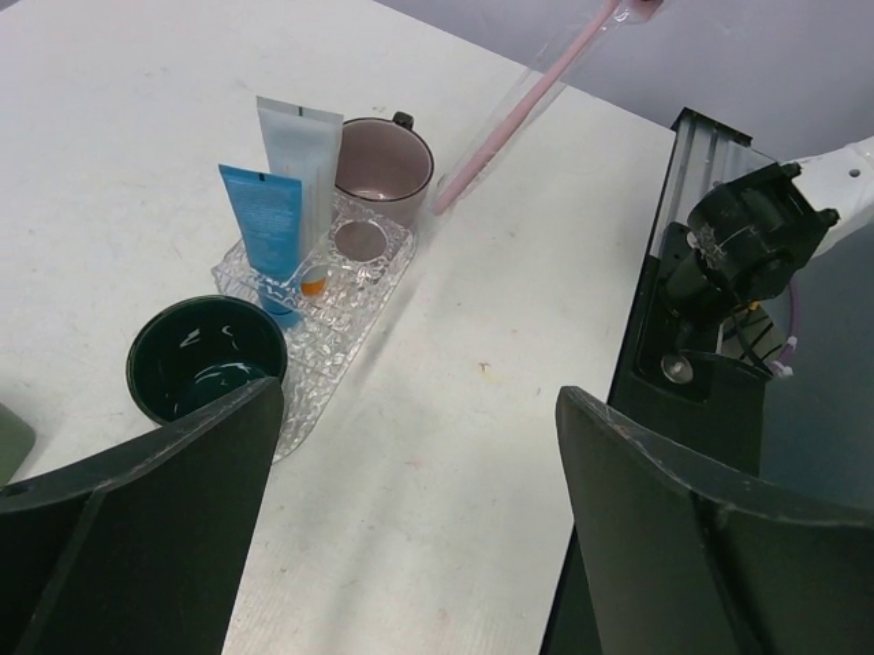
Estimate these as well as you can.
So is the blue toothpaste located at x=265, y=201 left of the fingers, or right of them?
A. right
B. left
B

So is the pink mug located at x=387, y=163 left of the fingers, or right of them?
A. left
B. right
A

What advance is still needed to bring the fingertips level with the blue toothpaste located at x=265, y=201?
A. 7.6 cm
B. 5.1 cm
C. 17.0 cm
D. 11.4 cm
C

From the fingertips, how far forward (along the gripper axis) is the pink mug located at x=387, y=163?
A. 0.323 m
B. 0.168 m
A

